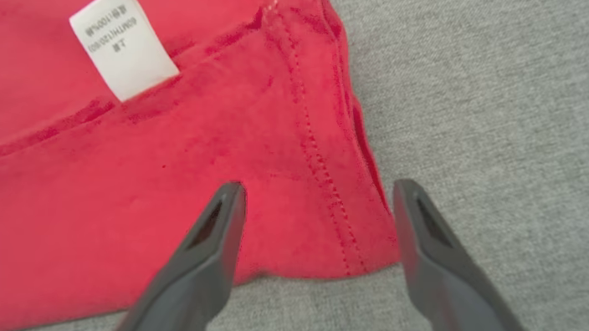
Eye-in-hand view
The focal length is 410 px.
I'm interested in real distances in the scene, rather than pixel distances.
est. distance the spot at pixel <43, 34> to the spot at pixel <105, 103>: 0.075 m
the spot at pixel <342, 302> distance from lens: 0.120 m
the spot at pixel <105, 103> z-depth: 0.162 m
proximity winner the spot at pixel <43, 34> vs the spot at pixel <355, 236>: the spot at pixel <355, 236>
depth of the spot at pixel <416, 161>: 0.126 m
